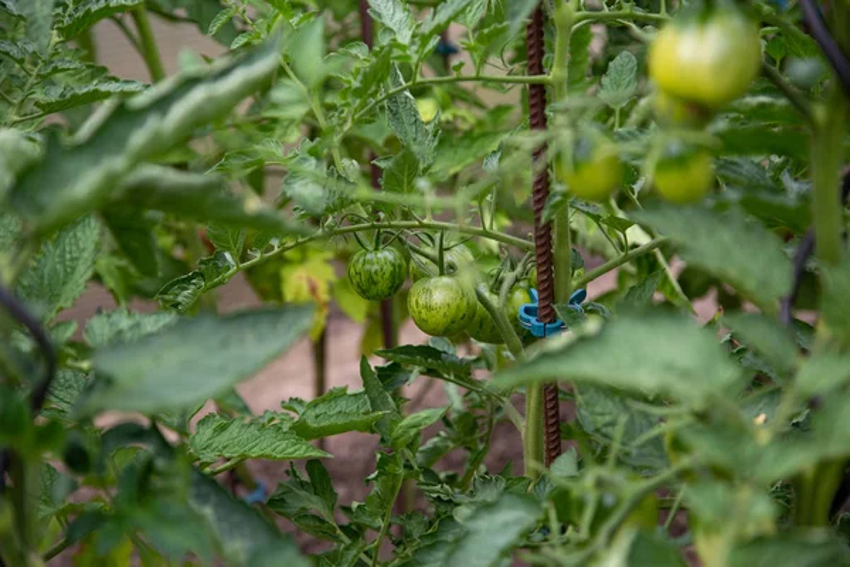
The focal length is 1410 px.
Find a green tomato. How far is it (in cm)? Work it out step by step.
Pixel: (442, 305)
Endpoints: (408, 299), (475, 311)
Apparent size = sqrt((475 - 408)^2 + (311 - 299)^2) = 68 px
Real size: about 4.6 cm
Distance = focal length * real size / apparent size = 1410 * 4.6 / 68 = 95.4 cm
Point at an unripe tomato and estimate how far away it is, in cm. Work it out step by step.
Pixel: (592, 167)
Endpoints: (590, 200), (595, 132)
Apparent size = sqrt((595 - 590)^2 + (200 - 132)^2) = 68 px
Real size: about 3.1 cm
Distance = focal length * real size / apparent size = 1410 * 3.1 / 68 = 64.3 cm
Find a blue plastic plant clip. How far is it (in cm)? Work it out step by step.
Pixel: (540, 325)
Endpoints: (522, 325), (587, 296)
Apparent size = sqrt((587 - 522)^2 + (325 - 296)^2) = 71 px
Real size: about 4.7 cm
Distance = focal length * real size / apparent size = 1410 * 4.7 / 71 = 93.3 cm
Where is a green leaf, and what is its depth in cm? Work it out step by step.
Pixel: (132, 138)
Endpoints: (16, 209), (276, 47)
Apparent size = sqrt((276 - 16)^2 + (209 - 47)^2) = 306 px
Real size: about 13.1 cm
Distance = focal length * real size / apparent size = 1410 * 13.1 / 306 = 60.4 cm
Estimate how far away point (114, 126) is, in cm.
60.6
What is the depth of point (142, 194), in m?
0.614
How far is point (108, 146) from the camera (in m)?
0.604
